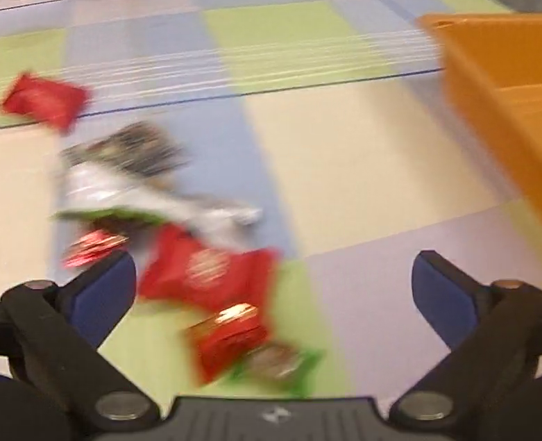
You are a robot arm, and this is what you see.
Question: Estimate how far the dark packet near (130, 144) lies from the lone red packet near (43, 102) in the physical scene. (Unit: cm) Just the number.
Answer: 9.6

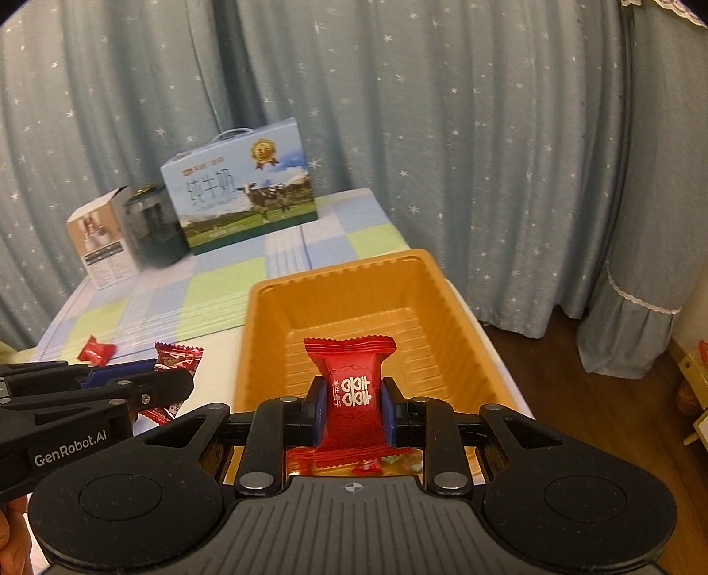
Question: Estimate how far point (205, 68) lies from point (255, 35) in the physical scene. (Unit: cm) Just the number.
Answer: 13.0

